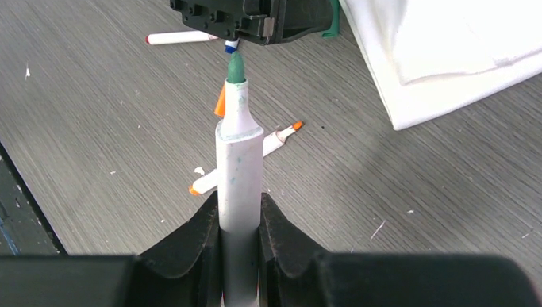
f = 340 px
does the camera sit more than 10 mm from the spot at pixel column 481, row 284 Yes.
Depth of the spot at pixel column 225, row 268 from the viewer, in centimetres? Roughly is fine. About 11 cm.
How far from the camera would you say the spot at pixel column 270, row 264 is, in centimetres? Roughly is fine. About 8 cm.
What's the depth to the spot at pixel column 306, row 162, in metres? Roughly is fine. About 0.26 m.
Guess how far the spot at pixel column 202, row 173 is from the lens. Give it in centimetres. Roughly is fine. About 30 cm.
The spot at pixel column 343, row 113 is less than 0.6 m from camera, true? Yes.
